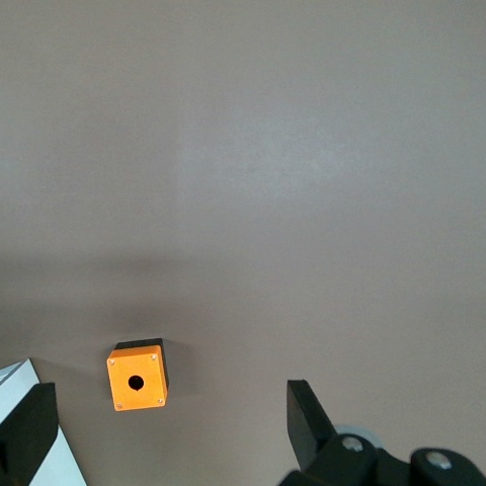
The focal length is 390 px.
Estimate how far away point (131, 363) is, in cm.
54.4
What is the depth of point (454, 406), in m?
0.599
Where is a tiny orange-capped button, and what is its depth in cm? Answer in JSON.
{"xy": [136, 363], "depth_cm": 54.3}
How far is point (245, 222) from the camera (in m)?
0.578
